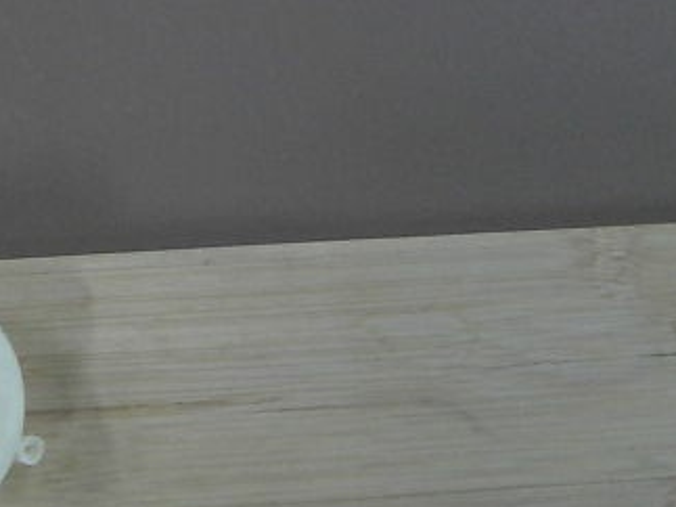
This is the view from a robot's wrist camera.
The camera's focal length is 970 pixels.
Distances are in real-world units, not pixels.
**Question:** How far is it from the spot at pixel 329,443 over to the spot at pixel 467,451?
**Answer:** 3.5 cm

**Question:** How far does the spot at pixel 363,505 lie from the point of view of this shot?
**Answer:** 24.8 cm

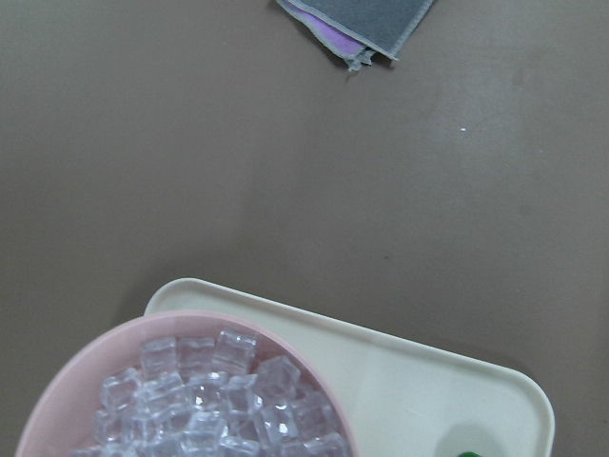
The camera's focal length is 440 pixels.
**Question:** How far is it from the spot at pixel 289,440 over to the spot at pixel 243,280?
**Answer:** 13.1 cm

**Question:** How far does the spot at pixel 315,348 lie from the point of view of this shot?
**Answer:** 33.8 cm

